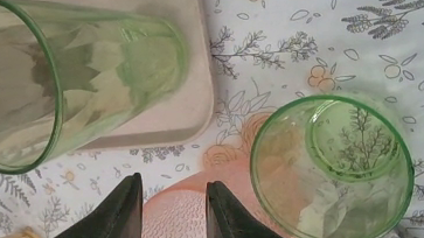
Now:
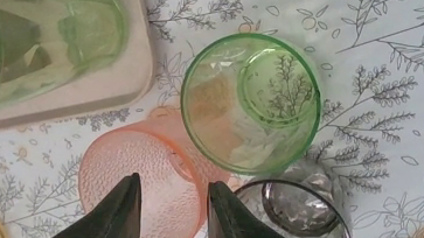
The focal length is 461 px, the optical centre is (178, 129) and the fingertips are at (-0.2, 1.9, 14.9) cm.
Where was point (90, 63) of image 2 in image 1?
[148, 103]
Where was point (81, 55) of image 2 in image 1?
[140, 97]
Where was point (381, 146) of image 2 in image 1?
out of view
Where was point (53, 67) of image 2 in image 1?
[111, 113]
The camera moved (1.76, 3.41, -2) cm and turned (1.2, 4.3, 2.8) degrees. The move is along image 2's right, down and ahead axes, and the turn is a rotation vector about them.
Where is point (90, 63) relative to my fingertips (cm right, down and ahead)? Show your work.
In image 1: (148, 103)
Lens distortion: small
Without the rotation = (148, 103) rotated by (-1.2, -4.3, -2.8) degrees = (112, 115)
Disparity in y = 115 - 63 = 52 px
Pixels from centre = 115 - 129 = -14 px
Depth = (focal length * move down - pixels from centre * move ahead) / disparity = (461 * 3.41 - (-14) * (-2)) / 52 = (1572.01 - 28) / 52 = 1544.01 / 52 = 29.7 cm
Right of the camera = (x - centre x) * depth / focal length = (90 - 178) * 29.7 / 461 = -5.7 cm
Down from the camera = (y - centre y) * depth / focal length = (63 - 129) * 29.7 / 461 = -4.3 cm
Offset = (right, down, depth) - fingertips = (-5.7, -4.3, 29.7) - (-0.2, 1.9, 14.9) = (-5.5, -6.2, 14.8) cm
Would closing now pinch that exact spot? no
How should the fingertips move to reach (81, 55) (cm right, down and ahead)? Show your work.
In image 1: (140, 97)
Lens distortion: small
Without the rotation = (140, 97) rotated by (-1.2, -4.3, -2.8) degrees = (104, 109)
Disparity in y = 109 - 55 = 54 px
Pixels from centre = 109 - 129 = -20 px
Depth = (focal length * move down - pixels from centre * move ahead) / disparity = (461 * 3.41 - (-20) * (-2)) / 54 = (1572.01 - 40) / 54 = 1532.01 / 54 = 28.4 cm
Right of the camera = (x - centre x) * depth / focal length = (81 - 178) * 28.4 / 461 = -6.0 cm
Down from the camera = (y - centre y) * depth / focal length = (55 - 129) * 28.4 / 461 = -4.6 cm
Offset = (right, down, depth) - fingertips = (-6.0, -4.6, 28.4) - (-0.2, 1.9, 14.9) = (-5.8, -6.5, 13.5) cm
Would closing now pinch that exact spot? no
